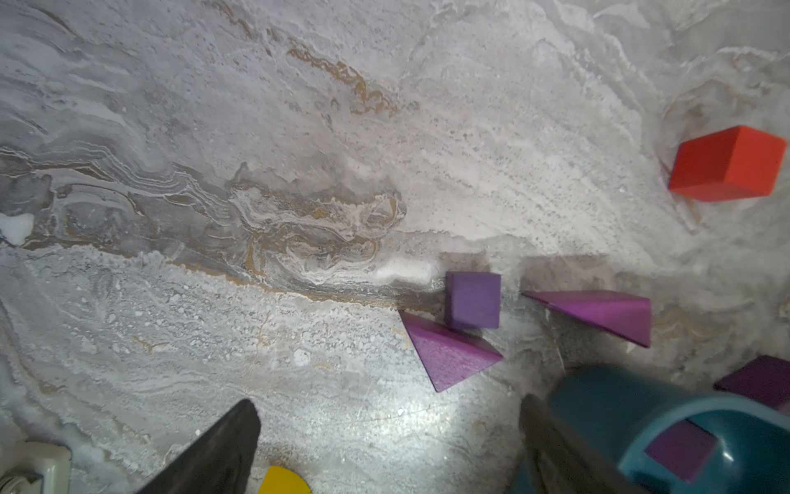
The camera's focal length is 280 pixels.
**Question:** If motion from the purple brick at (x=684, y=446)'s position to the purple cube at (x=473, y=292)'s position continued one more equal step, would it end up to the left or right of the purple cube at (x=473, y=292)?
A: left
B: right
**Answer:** A

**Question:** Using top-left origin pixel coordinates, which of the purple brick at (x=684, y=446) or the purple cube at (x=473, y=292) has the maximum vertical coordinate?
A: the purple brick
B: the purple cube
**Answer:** A

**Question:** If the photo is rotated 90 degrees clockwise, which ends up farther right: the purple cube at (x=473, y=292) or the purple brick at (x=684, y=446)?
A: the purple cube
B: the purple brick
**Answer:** A

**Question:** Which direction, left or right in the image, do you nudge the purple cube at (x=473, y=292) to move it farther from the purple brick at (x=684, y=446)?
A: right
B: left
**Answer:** B

